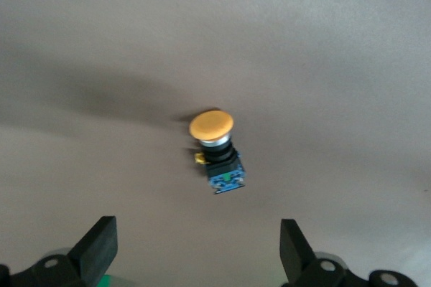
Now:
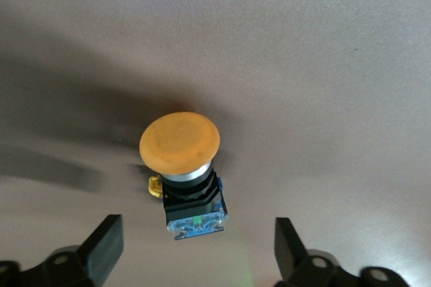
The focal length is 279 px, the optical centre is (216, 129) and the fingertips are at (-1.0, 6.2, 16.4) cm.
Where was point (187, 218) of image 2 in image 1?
[220, 175]
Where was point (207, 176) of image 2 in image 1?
[228, 145]
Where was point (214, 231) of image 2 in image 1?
[238, 186]
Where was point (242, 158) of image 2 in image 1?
[260, 140]
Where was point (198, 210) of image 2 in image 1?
[226, 168]
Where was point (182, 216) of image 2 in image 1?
[216, 173]
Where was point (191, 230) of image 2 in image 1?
[224, 186]
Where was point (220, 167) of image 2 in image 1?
[242, 145]
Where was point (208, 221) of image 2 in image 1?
[233, 178]
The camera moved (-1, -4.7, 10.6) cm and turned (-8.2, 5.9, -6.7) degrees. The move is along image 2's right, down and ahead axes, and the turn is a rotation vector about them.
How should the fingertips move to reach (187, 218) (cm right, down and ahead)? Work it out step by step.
In image 1: (220, 175)
Lens distortion: small
Without the rotation = (220, 175) rotated by (8.2, -5.9, 6.7) degrees = (188, 133)
Disparity in y = 133 - 218 = -85 px
Pixels from centre = 133 - 129 = 4 px
Depth = (focal length × move down - pixels from centre × move ahead) / disparity = (279 × (-4.7) - 4 × 10.6) / (-85) = (-1311.3 - 42.4) / (-85) = -1353.7 / (-85) = 15.9 cm
Right of the camera = (x - centre x) × depth / focal length = (187 - 216) × 15.9 / 279 = -1.7 cm
Down from the camera = (y - centre y) × depth / focal length = (218 - 129) × 15.9 / 279 = 5.1 cm
From the fingertips = (right, down, depth) - fingertips = (-1.7, 5.1, 15.9) - (-1.0, 6.2, 16.4) = (-0.7, -1.1, -0.5) cm
Between the fingers? maybe
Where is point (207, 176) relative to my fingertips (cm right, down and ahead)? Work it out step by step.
In image 1: (228, 145)
Lens distortion: small
Without the rotation = (228, 145) rotated by (8.2, -5.9, 6.7) degrees = (200, 105)
Disparity in y = 105 - 176 = -71 px
Pixels from centre = 105 - 129 = -24 px
Depth = (focal length × move down - pixels from centre × move ahead) / disparity = (279 × (-4.7) - (-24) × 10.6) / (-71) = (-1311.3 - (-254.4)) / (-71) = -1056.9 / (-71) = 14.9 cm
Right of the camera = (x - centre x) × depth / focal length = (207 - 216) × 14.9 / 279 = -0.5 cm
Down from the camera = (y - centre y) × depth / focal length = (176 - 129) × 14.9 / 279 = 2.5 cm
From the fingertips = (right, down, depth) - fingertips = (-0.5, 2.5, 14.9) - (-1.0, 6.2, 16.4) = (0.5, -3.7, -1.5) cm
Between the fingers? no
